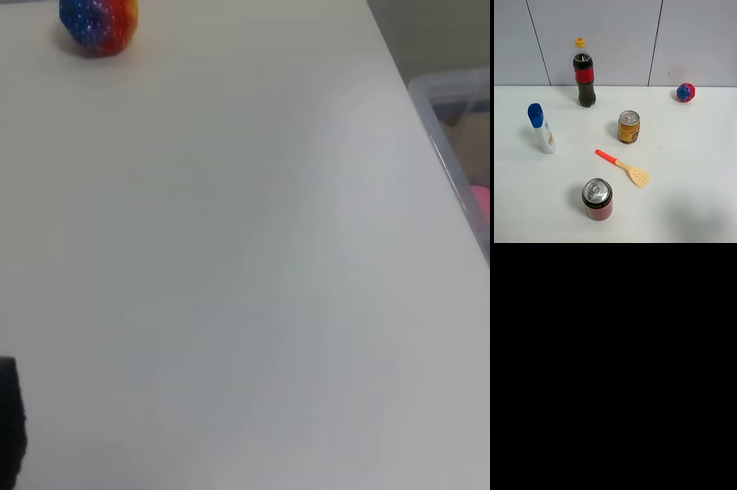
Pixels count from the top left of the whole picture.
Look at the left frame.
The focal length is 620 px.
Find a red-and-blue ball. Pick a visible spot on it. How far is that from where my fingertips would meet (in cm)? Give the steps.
Where the fingertips would meet: pixel (270, 400), depth ≈ 12.0 cm
Red-and-blue ball: pixel (99, 24), depth ≈ 52.0 cm
Forward = object depth - fingertip depth = 52.0 - 12.0 = 40.0 cm
Right of the fingertips ≈ -13.3 cm
Down from the fingertips ≈ -21.3 cm
Distance = √(forward² + right² + down²) = √(40.0² + (-13.3)² + (-21.3)²) = 47.2 cm
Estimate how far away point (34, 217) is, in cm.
46.1
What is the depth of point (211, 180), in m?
0.490
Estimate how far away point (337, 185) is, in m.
0.495
